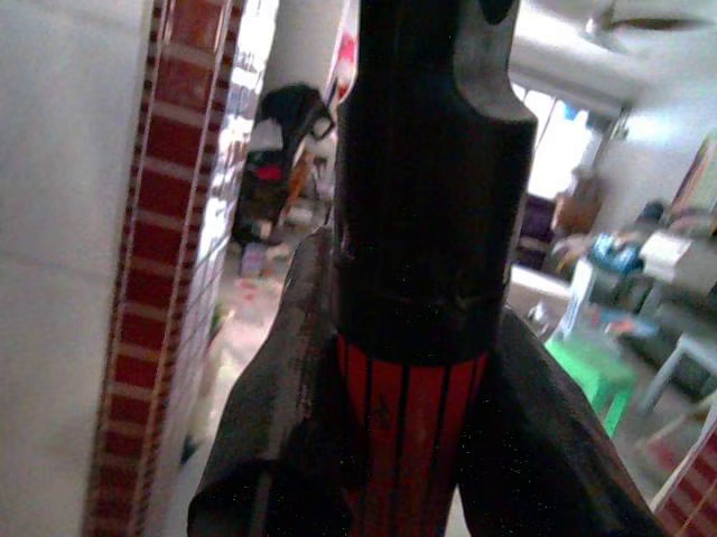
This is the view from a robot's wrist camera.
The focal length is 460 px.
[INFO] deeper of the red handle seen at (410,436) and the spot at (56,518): the spot at (56,518)
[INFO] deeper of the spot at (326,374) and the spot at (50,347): the spot at (50,347)
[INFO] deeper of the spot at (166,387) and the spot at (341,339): the spot at (166,387)
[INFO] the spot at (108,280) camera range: 458 mm
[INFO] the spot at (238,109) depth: 457 mm
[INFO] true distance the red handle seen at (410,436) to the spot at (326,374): 15 mm
